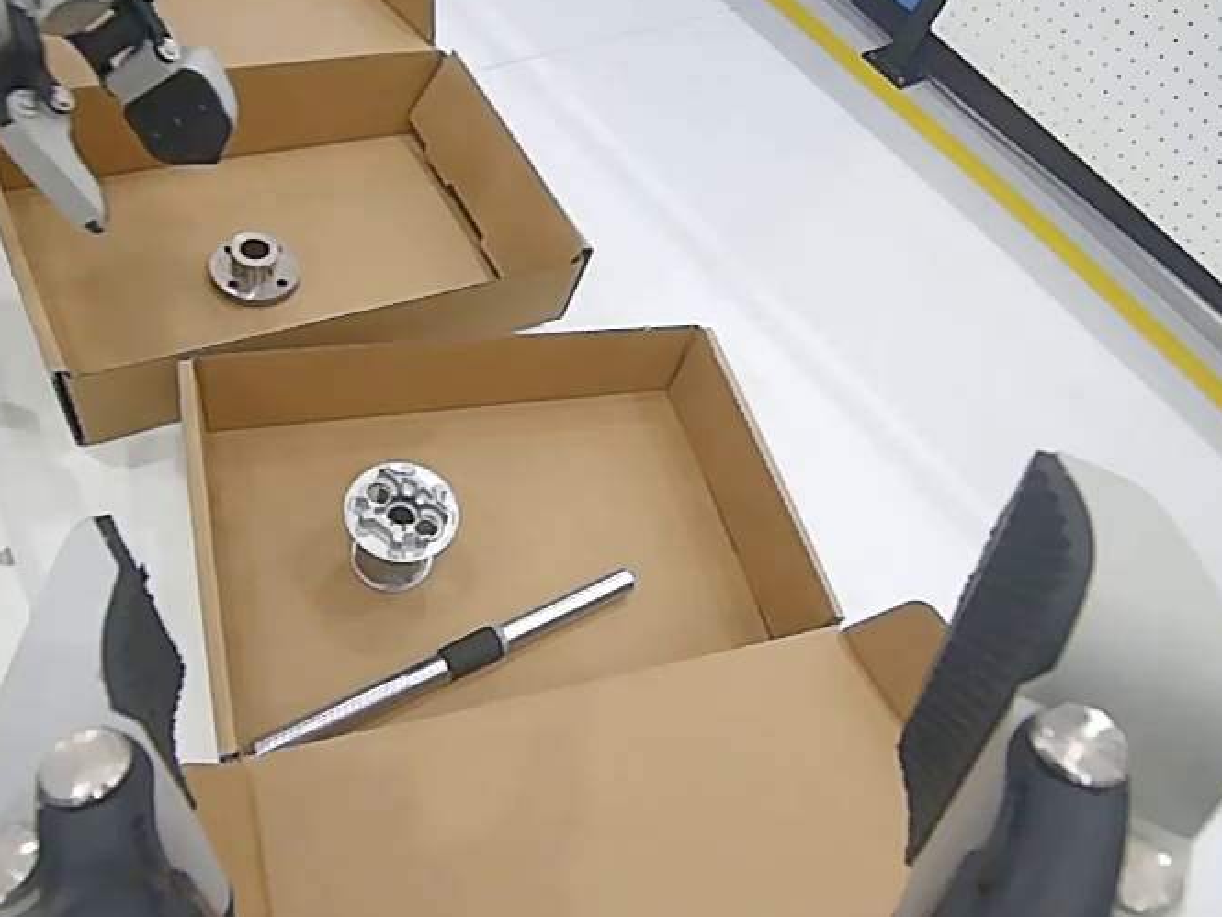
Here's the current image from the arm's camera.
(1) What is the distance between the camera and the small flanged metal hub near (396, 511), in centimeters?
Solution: 46.2
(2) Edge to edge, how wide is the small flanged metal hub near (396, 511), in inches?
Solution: 2.1
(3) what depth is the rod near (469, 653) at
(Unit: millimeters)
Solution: 457
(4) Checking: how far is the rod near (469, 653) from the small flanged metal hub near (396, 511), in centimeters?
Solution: 8.1
